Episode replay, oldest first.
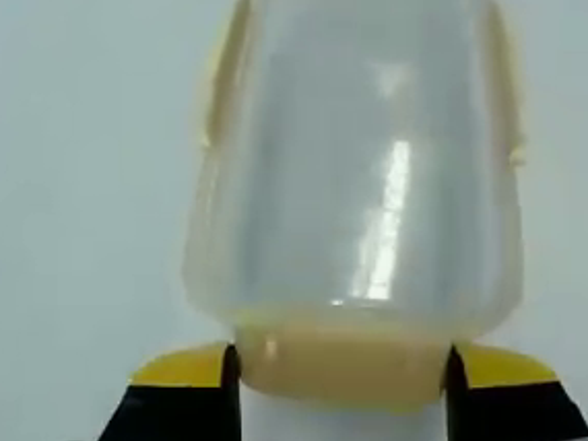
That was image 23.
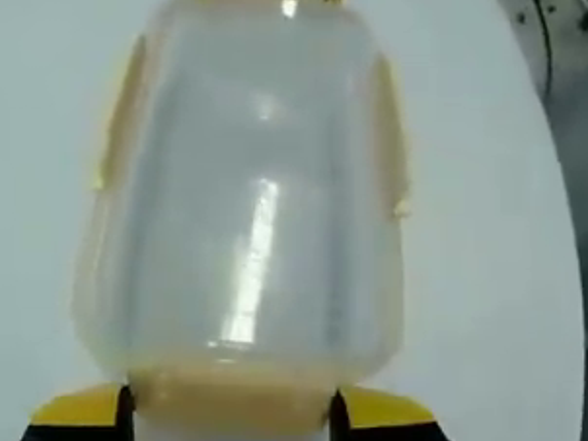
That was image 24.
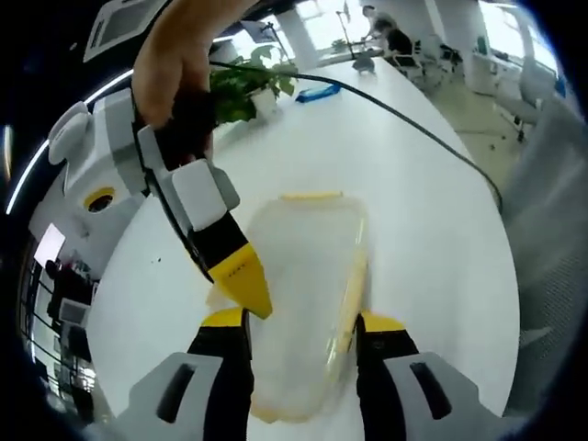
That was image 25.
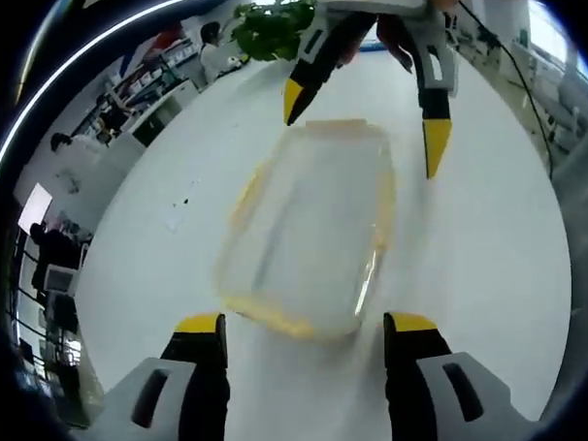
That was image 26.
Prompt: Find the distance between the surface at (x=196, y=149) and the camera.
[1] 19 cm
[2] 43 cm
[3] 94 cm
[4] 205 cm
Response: [2] 43 cm

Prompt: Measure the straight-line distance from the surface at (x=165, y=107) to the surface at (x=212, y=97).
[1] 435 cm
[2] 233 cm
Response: [2] 233 cm

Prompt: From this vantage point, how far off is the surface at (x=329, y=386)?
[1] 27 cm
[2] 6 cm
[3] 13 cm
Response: [3] 13 cm

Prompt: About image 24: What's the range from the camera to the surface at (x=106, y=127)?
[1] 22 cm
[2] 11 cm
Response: [1] 22 cm

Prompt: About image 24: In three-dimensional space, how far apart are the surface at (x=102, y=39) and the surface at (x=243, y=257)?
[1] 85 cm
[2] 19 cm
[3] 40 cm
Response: [2] 19 cm

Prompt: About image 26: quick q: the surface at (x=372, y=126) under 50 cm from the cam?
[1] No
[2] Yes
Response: [2] Yes

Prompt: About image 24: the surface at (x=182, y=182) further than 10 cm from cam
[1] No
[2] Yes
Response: [2] Yes

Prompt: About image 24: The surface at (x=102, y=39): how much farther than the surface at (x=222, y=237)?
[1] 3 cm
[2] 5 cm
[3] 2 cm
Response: [2] 5 cm

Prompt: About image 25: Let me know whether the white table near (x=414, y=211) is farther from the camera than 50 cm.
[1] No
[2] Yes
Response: [1] No

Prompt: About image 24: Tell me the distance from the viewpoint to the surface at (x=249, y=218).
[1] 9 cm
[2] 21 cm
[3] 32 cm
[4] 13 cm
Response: [2] 21 cm

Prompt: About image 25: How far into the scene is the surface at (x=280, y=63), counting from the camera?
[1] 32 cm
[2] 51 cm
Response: [2] 51 cm

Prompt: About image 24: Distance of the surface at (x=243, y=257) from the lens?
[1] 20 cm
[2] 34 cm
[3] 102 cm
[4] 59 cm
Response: [1] 20 cm

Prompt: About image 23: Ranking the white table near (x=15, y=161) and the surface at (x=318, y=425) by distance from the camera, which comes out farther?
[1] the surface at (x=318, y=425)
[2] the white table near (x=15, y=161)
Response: [2] the white table near (x=15, y=161)

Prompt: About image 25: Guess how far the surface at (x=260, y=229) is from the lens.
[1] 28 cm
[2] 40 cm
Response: [1] 28 cm

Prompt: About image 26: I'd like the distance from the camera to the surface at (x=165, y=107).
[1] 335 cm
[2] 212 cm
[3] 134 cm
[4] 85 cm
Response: [2] 212 cm

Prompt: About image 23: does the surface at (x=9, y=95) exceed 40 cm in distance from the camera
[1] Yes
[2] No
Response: [2] No

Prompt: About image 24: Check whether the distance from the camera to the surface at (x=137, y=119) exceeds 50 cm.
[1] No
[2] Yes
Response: [1] No

